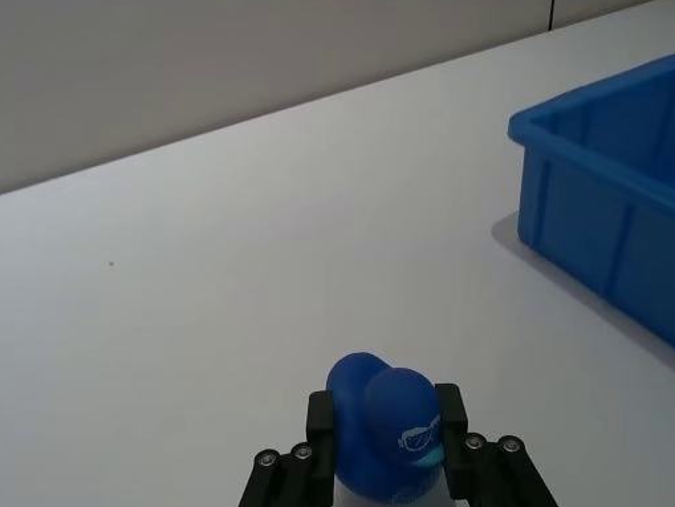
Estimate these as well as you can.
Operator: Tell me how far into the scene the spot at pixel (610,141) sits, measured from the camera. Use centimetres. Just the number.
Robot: 28.6
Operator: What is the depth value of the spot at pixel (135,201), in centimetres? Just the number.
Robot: 35.9
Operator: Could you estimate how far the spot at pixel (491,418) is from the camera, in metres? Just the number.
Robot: 0.205
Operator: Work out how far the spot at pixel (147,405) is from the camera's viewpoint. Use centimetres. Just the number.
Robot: 22.7
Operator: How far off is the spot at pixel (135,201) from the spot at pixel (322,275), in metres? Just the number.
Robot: 0.158
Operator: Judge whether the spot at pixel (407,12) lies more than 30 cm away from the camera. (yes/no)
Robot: Yes
